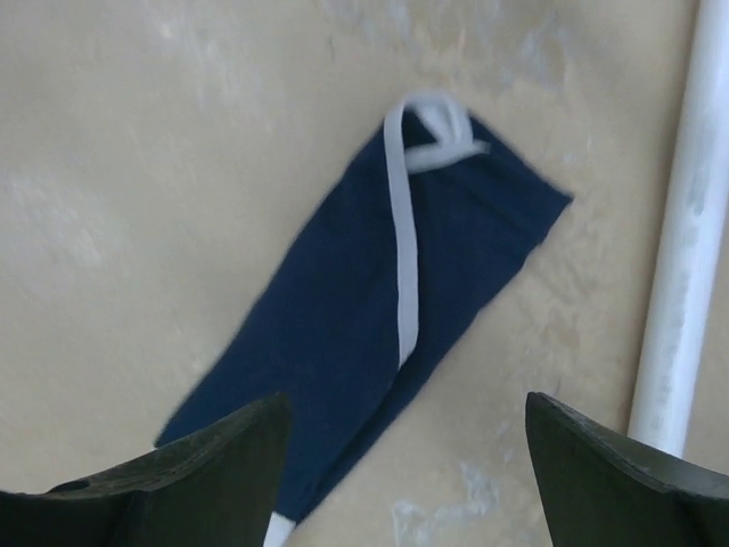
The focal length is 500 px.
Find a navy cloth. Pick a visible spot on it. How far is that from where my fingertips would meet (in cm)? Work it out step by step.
Where the fingertips would meet: at (406, 401), depth ≈ 14.6 cm
Navy cloth: at (313, 350), depth ≈ 23.0 cm
Forward = object depth - fingertip depth = 23.0 - 14.6 = 8.4 cm
Right of the fingertips ≈ -4.4 cm
Down from the fingertips ≈ -0.3 cm
Straight-line distance = sqrt(forward^2 + right^2 + down^2) = sqrt(8.4^2 + (-4.4)^2 + (-0.3)^2) = 9.5 cm
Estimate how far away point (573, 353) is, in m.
0.250
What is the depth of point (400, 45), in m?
0.224
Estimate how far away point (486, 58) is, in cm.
23.0
